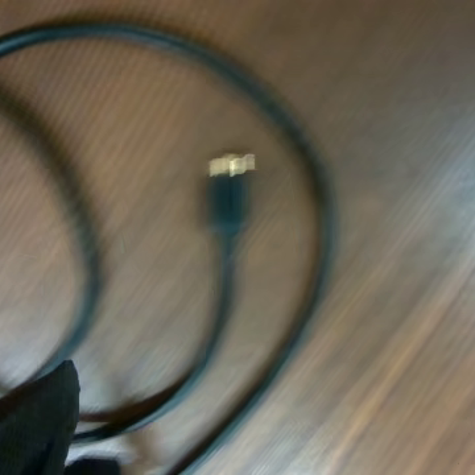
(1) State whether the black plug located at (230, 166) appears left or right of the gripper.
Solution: Left.
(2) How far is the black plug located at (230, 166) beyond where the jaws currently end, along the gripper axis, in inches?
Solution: 3.4 inches.
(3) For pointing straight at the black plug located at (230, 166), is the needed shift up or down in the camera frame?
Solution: Up.
